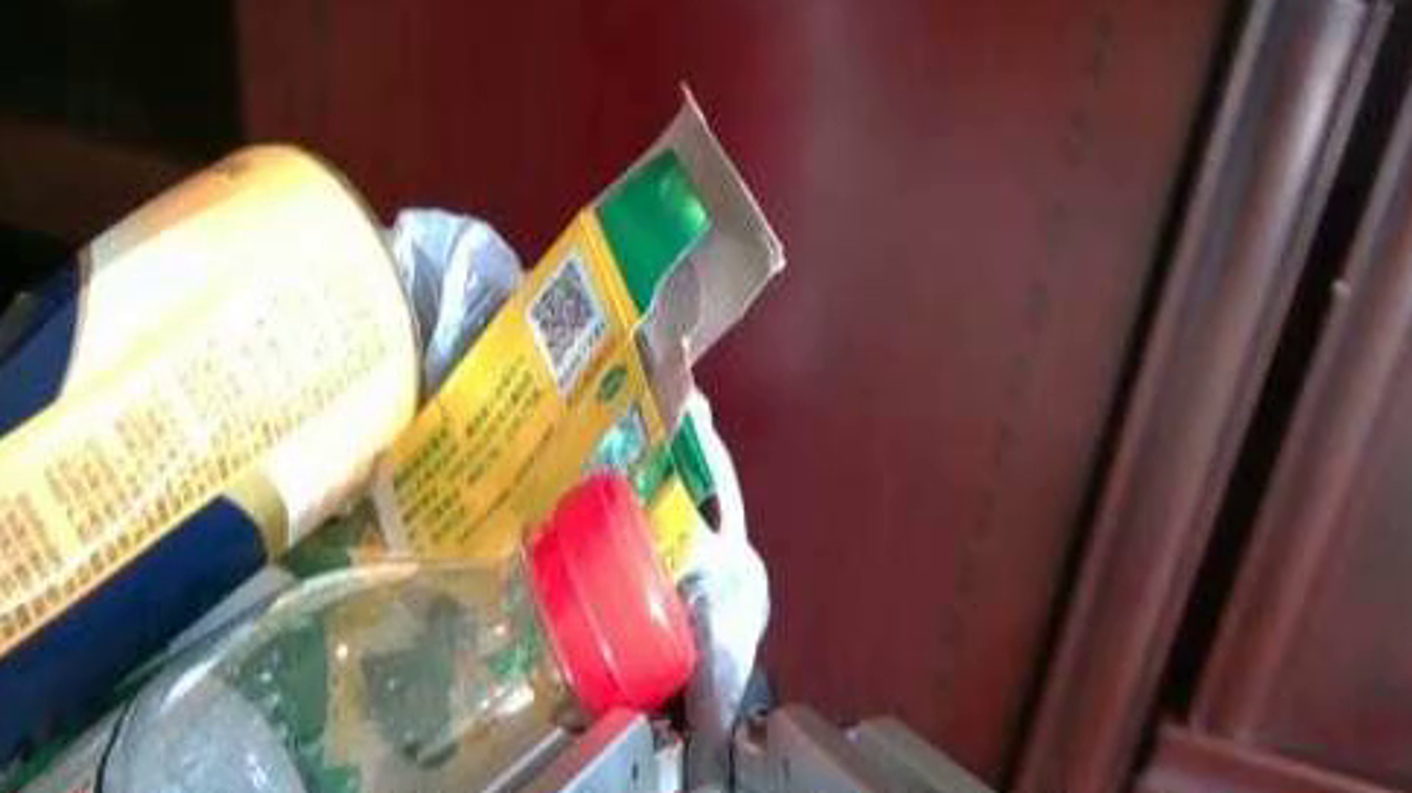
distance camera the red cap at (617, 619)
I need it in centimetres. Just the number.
16.4
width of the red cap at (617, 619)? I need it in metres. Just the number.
0.022
